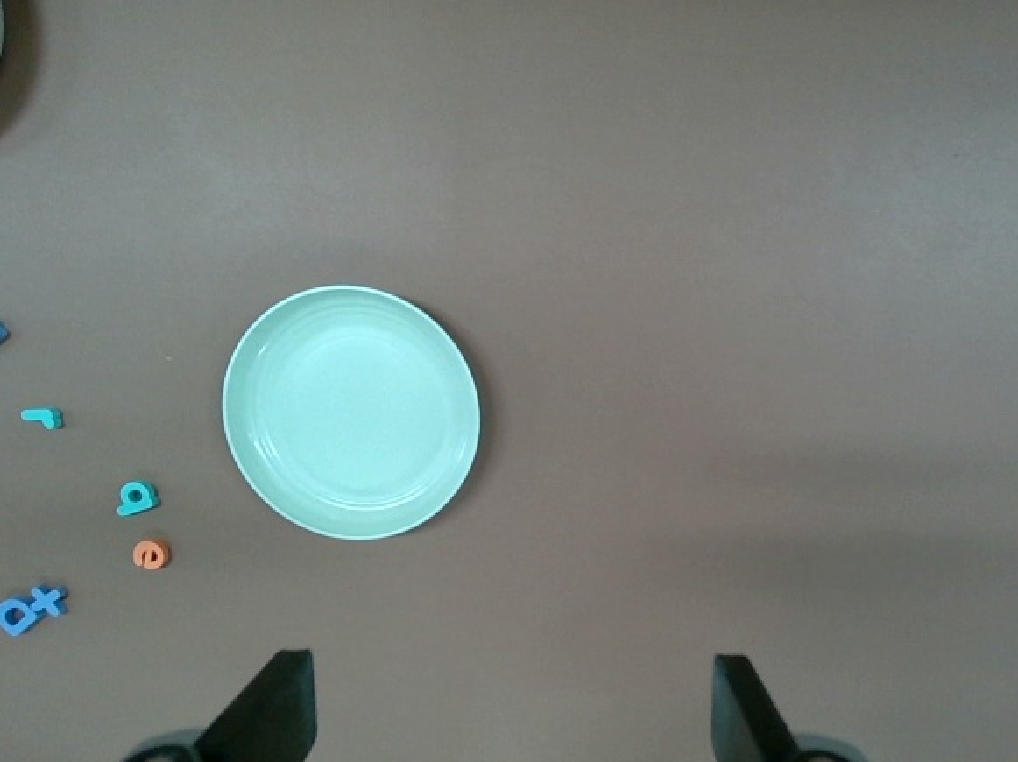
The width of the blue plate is 20 centimetres.
